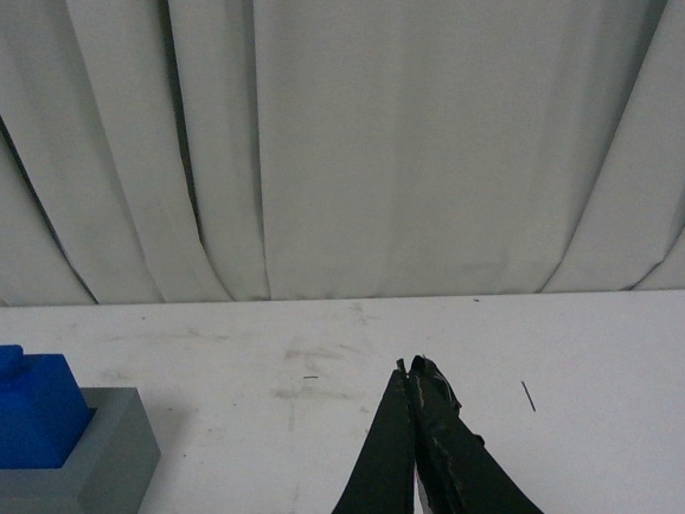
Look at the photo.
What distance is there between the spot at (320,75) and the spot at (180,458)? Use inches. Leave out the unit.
13.8

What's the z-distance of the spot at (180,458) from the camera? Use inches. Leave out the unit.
15.5

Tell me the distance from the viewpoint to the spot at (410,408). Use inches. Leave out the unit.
3.3

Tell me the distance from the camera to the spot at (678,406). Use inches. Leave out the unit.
17.0

